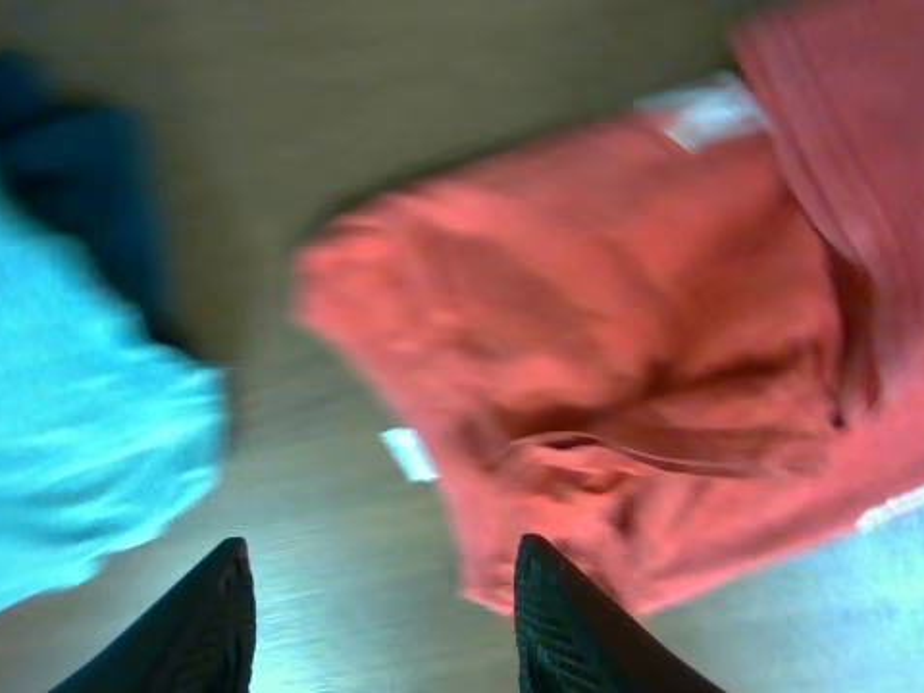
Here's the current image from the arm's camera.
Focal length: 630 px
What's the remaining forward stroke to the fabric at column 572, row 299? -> 0.219 meters
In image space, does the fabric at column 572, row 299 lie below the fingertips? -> no
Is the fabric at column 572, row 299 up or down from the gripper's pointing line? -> down
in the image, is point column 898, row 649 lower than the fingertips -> yes
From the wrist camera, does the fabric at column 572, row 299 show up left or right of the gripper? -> right
